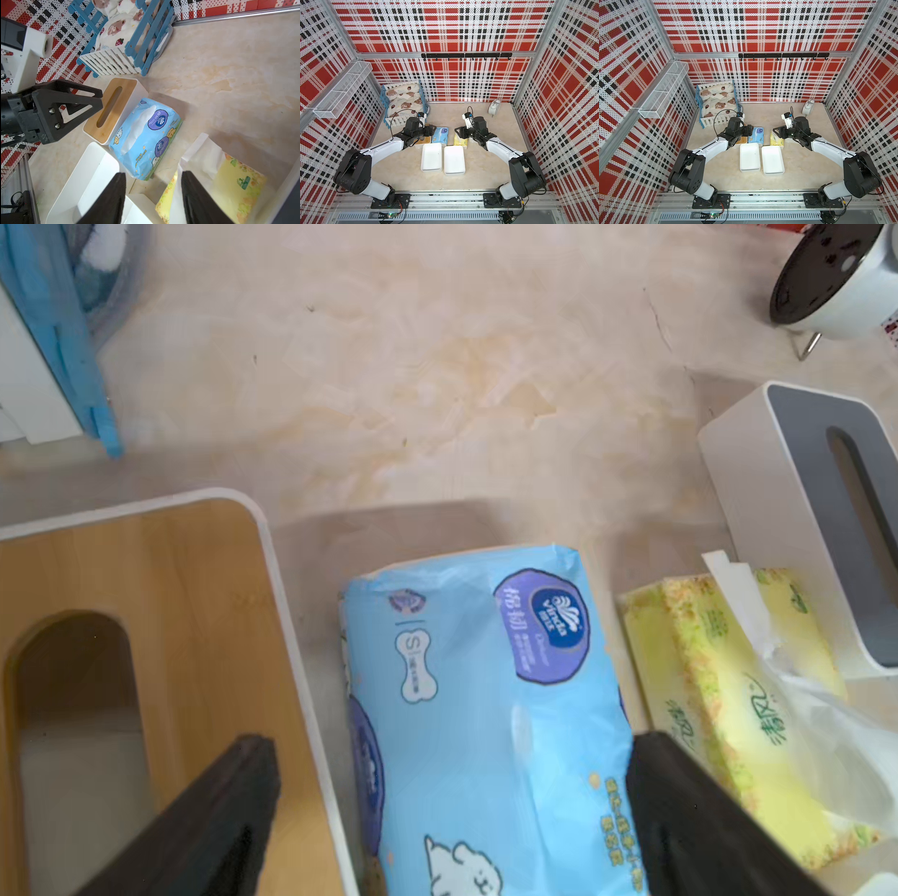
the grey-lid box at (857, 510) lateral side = Right
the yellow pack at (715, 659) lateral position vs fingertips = Right 12.5 centimetres
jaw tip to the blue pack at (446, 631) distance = 8.4 centimetres
